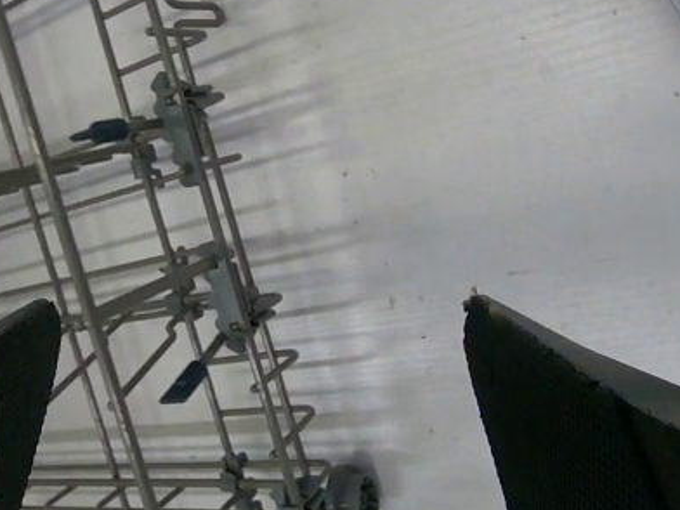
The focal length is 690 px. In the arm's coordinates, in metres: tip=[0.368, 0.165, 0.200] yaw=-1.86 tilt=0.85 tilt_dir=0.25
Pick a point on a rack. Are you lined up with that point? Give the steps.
Rack: pixel (113, 483)
Going straight down, the gripper lands at: (472, 201)
Offset right in the image ~ -0.205 m
Offset up in the image ~ -0.189 m
Image right, in the arm's axes = (cos(yaw), sin(yaw)) = (cos(-1.86), sin(-1.86)) = (-0.285, -0.958)
Image up, in the arm's axes = (-sin(yaw), cos(yaw)) = (0.958, -0.285)
Move = offset right * image right + offset up * image up = -0.205 * (-0.285, -0.958) + (-0.189) * (0.958, -0.285) = (-0.123, 0.250) m
Goal = tip + move = (0.368, 0.165) + (-0.123, 0.250) = (0.245, 0.415) m
Distance to move = sqrt((-0.123)**2 + 0.250**2) = 0.279 m
Lined up (within 0.02 m)? 0.279 >= 0.02, so no
